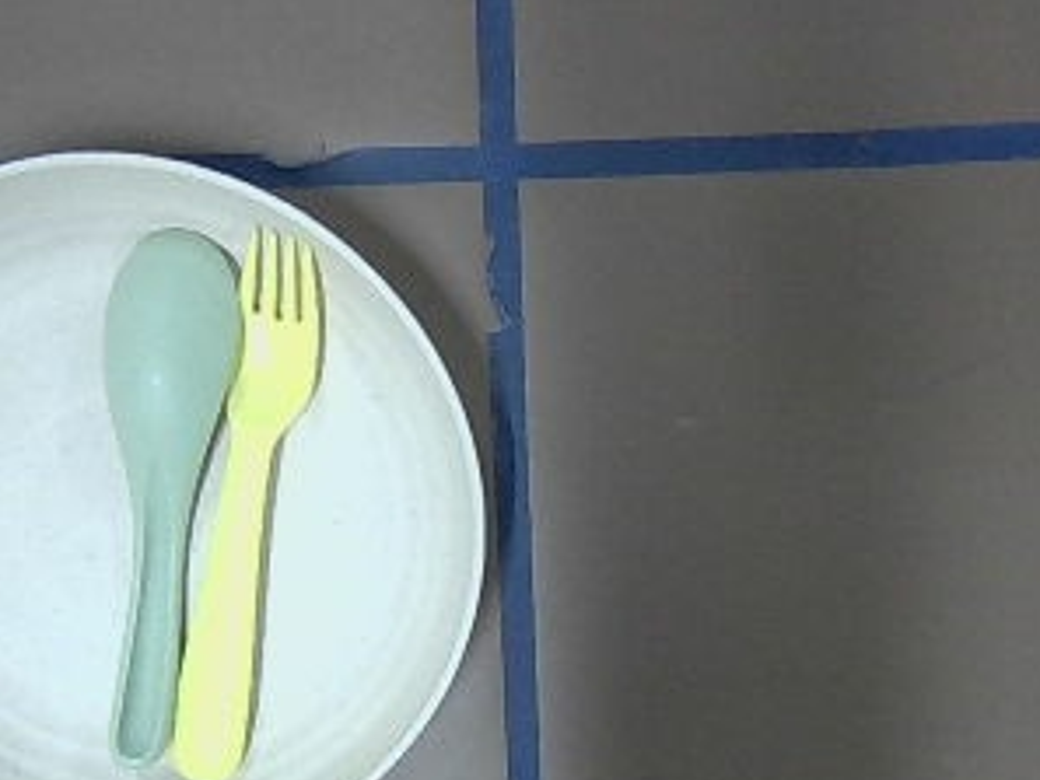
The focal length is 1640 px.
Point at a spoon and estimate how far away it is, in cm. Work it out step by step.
Position in the image: (162, 477)
Opposite edges: (173, 229), (173, 725)
Apparent size = 725 - 229 = 496 px
Physical size ≈ 14.1 cm
Depth = focal length · physical size / apparent size = 1640 · 14.1 / 496 = 46.6 cm
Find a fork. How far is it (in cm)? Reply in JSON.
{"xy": [246, 529], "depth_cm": 45.6}
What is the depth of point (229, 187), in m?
0.426
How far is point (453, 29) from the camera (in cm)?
44.2
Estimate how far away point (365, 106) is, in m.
0.447
